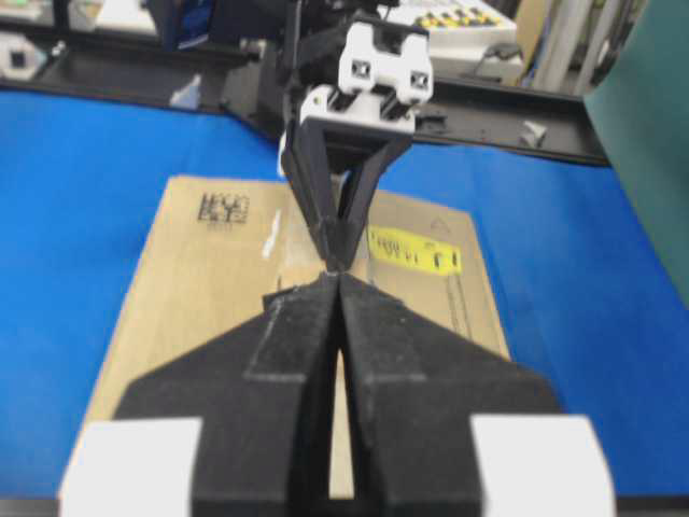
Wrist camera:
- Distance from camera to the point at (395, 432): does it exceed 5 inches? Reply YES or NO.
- NO
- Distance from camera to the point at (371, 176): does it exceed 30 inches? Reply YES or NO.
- NO
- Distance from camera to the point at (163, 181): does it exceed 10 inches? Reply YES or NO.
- YES
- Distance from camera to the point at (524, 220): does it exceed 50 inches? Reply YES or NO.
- NO
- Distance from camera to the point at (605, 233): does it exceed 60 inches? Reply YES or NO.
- NO
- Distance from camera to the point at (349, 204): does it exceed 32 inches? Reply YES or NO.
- NO
